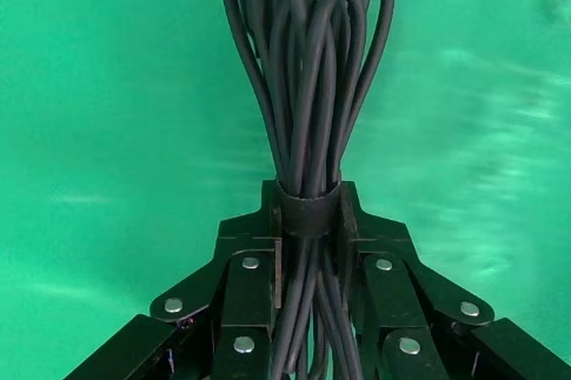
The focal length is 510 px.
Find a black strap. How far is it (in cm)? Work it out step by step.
Position in the image: (310, 215)
Edges: (281, 210), (337, 210)
Size in the image = 337 - 281 = 56 px
Physical size ≈ 1.6 cm
Depth = focal length * physical size / size in the image = 510 * 1.6 / 56 = 14.6 cm
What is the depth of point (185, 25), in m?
0.188
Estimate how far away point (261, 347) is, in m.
0.094
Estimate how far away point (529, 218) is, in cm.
18.9
